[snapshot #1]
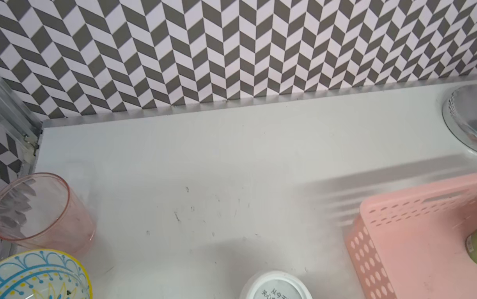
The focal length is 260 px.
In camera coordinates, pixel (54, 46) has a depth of 39cm.
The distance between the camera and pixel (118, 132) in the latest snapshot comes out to 44cm.
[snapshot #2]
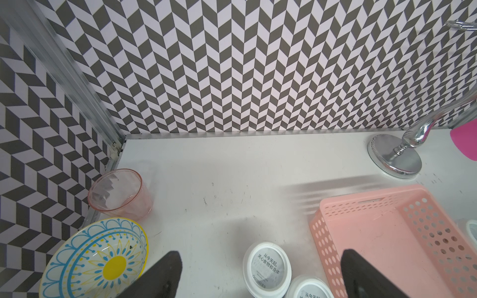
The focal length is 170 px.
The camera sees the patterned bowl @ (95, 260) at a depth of 26cm.
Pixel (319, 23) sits 34cm from the camera.
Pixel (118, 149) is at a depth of 44cm.
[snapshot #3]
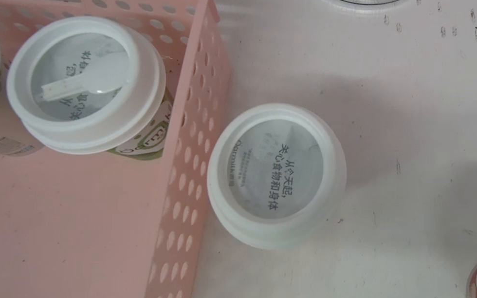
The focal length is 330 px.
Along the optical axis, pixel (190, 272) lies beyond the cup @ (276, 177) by 5cm.
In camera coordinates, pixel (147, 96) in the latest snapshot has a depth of 20cm.
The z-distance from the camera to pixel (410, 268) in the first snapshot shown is 31cm.
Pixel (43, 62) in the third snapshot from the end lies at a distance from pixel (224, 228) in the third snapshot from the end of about 34cm.
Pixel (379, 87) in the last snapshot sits 25cm from the camera.
